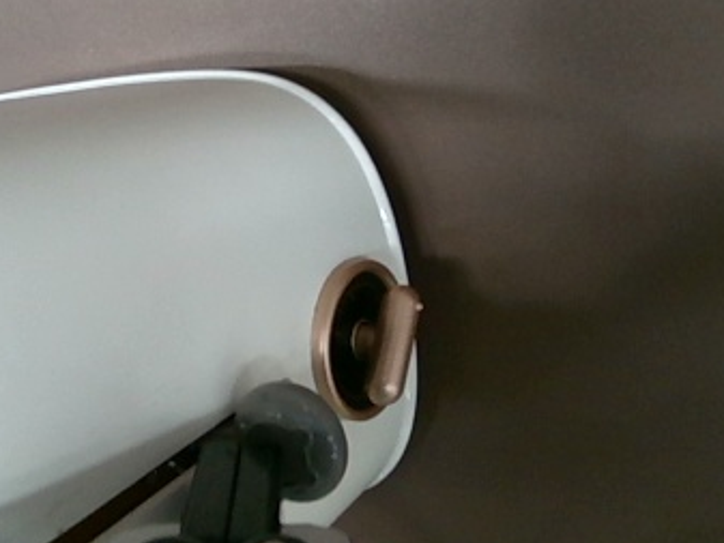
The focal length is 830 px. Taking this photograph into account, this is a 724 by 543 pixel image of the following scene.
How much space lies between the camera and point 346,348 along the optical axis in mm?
200

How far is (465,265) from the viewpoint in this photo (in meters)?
0.23

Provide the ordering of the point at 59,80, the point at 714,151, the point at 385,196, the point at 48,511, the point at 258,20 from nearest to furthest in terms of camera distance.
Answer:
the point at 48,511 → the point at 714,151 → the point at 385,196 → the point at 258,20 → the point at 59,80

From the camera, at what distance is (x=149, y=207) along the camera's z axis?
0.16 metres

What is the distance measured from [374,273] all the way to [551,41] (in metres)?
0.07

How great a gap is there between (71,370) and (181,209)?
4.4 centimetres

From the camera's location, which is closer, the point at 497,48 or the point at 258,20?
the point at 497,48

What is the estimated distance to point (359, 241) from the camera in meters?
0.21

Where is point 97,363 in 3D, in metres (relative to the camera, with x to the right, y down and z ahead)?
(-0.045, 0.016, 0.141)

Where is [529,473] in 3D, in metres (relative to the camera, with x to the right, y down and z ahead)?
(0.047, 0.057, 0.245)

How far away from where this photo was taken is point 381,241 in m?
0.22

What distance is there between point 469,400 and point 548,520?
0.131 ft

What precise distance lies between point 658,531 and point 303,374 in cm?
10.9

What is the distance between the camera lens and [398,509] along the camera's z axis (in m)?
0.28

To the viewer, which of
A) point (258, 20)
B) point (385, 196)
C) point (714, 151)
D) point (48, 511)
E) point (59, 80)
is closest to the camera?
point (48, 511)

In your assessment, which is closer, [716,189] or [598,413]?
[716,189]

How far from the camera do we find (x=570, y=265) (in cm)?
21.7

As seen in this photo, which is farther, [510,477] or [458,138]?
[510,477]

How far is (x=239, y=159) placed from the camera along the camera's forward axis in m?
0.19

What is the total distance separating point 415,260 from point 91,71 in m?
0.14

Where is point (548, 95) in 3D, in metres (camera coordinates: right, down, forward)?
(0.046, -0.044, 0.205)

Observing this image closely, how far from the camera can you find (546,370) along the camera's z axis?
0.759 feet

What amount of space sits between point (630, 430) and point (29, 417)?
6.11 inches
